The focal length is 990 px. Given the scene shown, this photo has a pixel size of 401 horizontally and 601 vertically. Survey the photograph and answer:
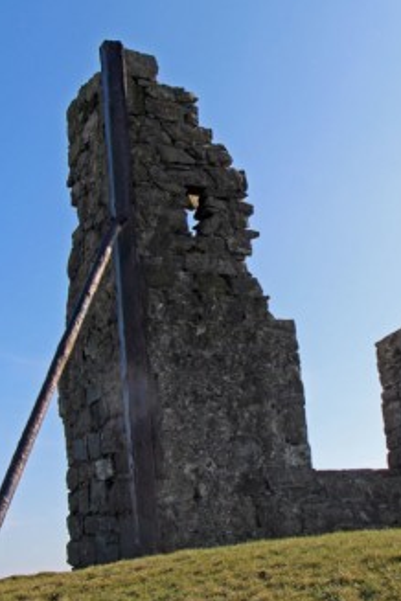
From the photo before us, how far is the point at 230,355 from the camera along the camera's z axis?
1204cm

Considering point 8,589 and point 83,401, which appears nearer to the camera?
point 8,589

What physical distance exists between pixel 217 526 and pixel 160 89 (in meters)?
5.60

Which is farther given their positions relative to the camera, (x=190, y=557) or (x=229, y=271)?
(x=229, y=271)

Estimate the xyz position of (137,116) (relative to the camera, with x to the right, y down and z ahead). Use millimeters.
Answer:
(-806, -2339, 12535)

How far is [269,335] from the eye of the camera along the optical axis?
1245 centimetres

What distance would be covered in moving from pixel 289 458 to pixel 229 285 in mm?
2257

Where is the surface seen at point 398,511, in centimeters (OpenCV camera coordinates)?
(263, 281, 1315)

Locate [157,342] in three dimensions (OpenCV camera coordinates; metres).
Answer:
(-0.50, 0.49, 11.59)

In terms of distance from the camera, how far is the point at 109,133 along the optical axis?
12.3 meters

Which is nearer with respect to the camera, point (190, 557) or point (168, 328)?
point (190, 557)

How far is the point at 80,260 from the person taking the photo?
43.2 feet

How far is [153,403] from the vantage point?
11.3 metres

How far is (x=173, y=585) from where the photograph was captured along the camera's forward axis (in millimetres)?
8551

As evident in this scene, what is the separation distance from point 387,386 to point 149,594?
7.01 m

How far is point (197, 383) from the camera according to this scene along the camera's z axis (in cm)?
1171

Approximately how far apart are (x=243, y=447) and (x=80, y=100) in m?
5.21

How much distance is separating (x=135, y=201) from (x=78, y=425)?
2962mm

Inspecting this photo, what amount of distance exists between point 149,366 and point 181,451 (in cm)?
102

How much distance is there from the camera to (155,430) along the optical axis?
36.8ft

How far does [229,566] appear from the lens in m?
8.85
